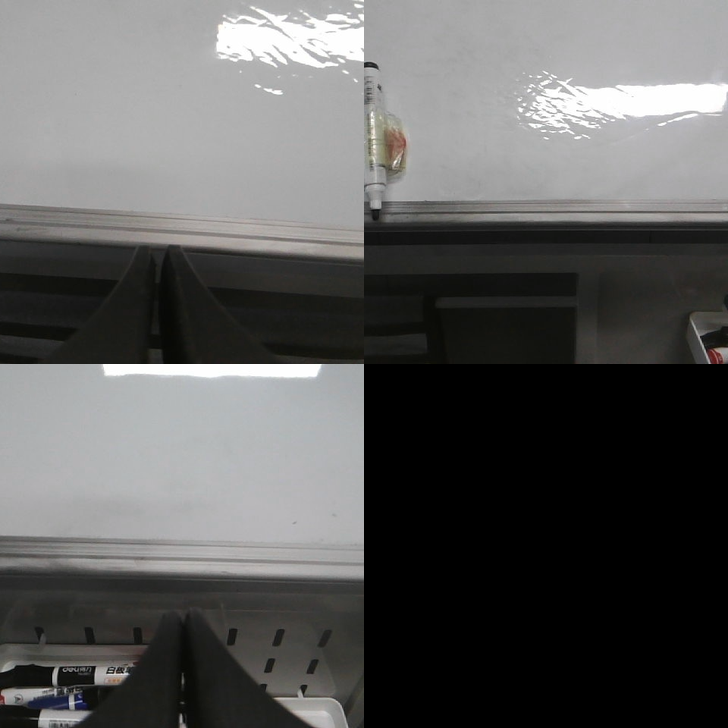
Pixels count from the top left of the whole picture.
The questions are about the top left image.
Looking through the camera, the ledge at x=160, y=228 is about 21 centimeters away.
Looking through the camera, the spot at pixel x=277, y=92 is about 22 centimeters away.
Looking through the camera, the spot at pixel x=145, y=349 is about 7 centimeters away.
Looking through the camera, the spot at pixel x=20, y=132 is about 22 centimeters away.
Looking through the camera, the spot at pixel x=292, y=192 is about 22 centimeters away.
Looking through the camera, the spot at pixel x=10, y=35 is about 22 centimeters away.
